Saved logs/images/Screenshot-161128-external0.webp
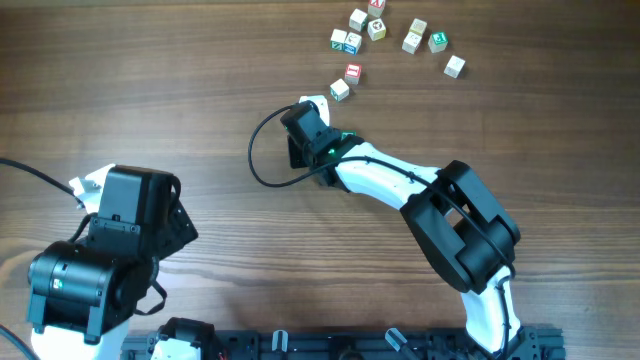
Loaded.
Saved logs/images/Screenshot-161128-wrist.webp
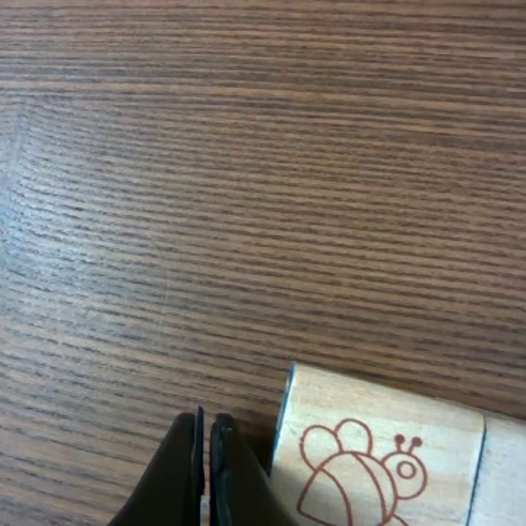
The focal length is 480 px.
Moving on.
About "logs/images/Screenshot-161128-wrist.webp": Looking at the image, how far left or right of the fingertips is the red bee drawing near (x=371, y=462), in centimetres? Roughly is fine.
3 cm to the right.
